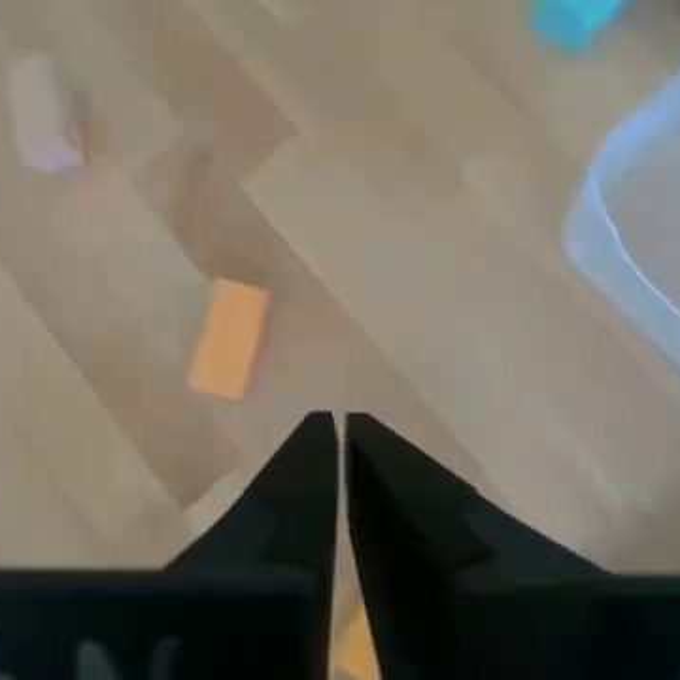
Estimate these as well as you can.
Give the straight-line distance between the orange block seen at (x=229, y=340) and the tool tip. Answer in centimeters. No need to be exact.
around 23cm
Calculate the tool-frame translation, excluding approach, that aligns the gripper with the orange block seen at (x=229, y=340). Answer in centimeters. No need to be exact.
3cm left and 6cm down
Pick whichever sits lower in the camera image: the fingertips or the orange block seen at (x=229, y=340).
the fingertips
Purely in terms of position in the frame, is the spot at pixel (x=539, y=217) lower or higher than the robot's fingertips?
higher
